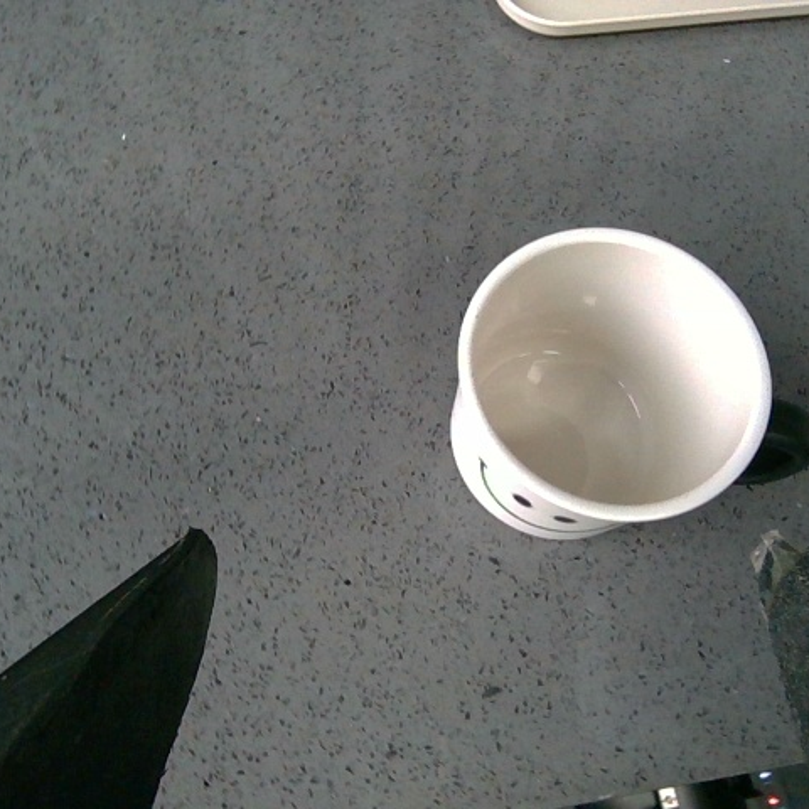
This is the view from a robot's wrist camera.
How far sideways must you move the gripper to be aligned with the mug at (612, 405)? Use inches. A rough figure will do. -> Right: 3 in
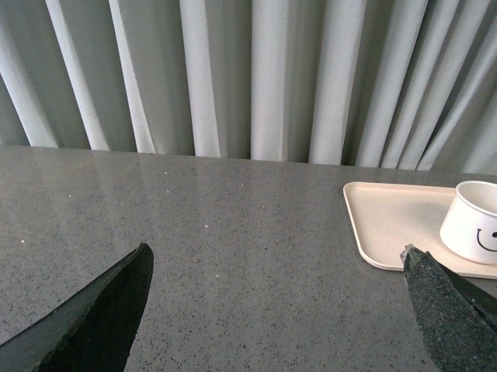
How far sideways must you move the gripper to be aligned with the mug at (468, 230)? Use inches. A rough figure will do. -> Right: 11 in
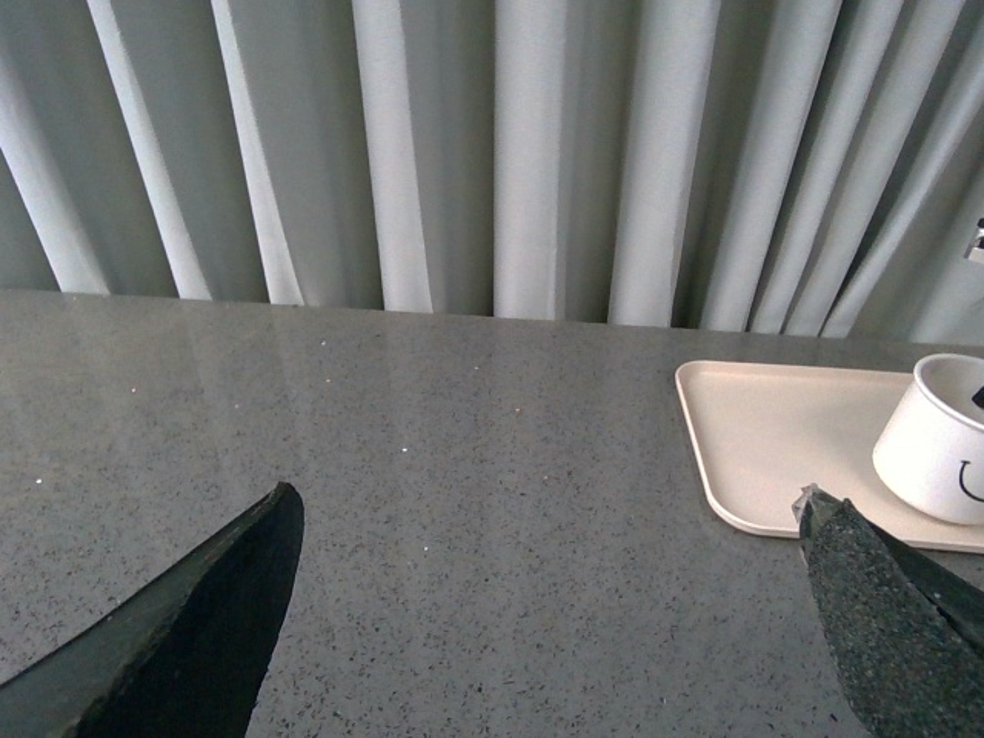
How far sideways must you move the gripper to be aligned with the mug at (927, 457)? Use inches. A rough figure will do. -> Right: 11 in
